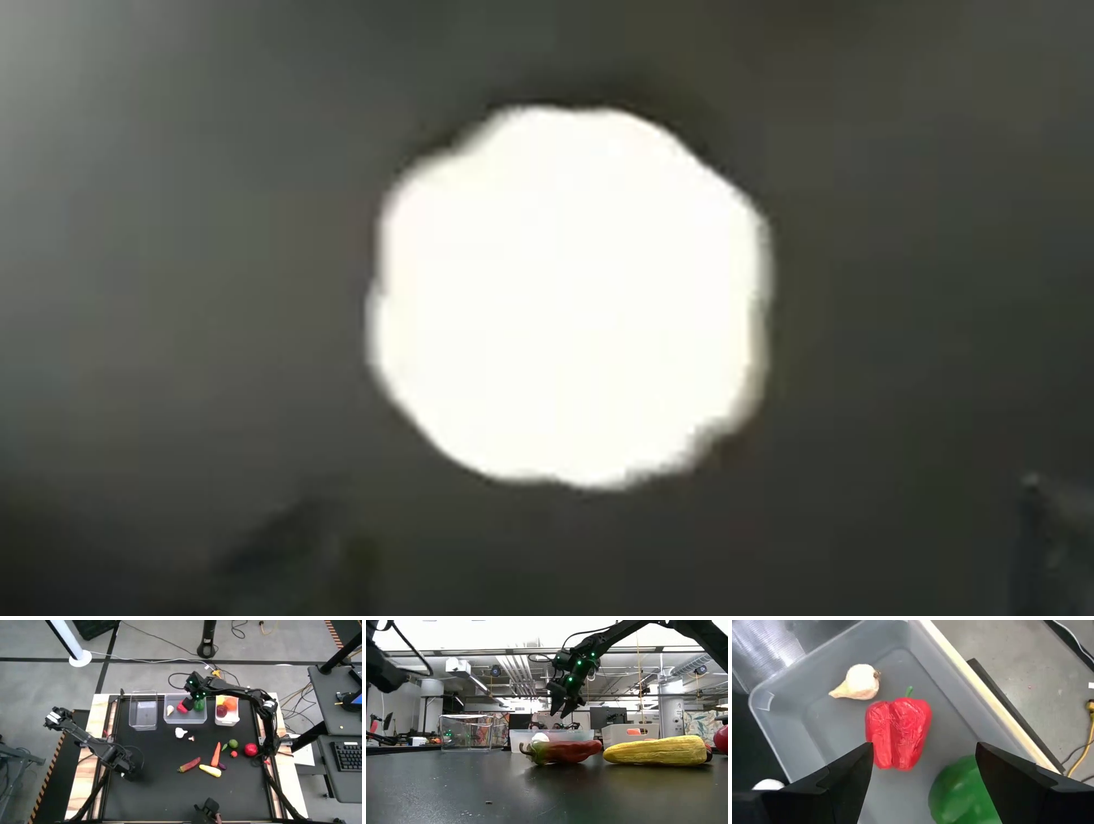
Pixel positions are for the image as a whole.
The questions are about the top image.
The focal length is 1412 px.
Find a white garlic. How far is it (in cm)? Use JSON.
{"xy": [566, 301], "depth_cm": 14.6}
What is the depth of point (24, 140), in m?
0.149
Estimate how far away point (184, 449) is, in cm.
17.2
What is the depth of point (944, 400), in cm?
17.6
